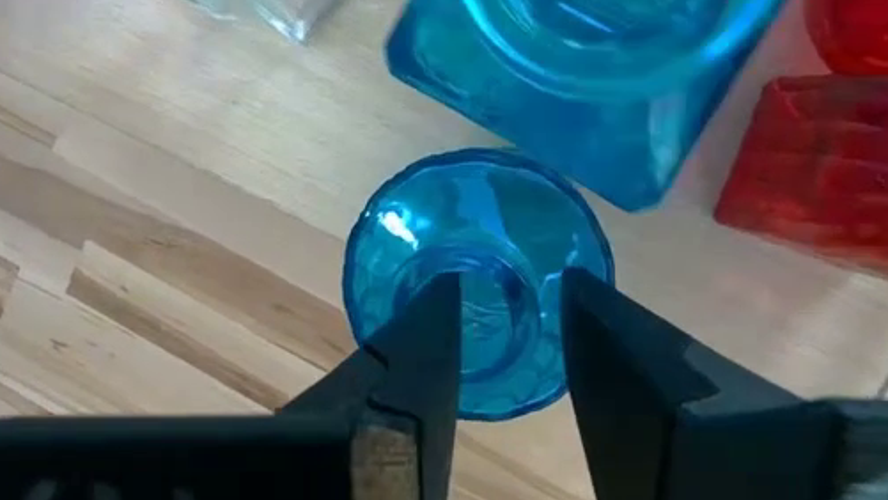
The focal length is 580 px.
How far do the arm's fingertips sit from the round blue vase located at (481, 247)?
11 millimeters

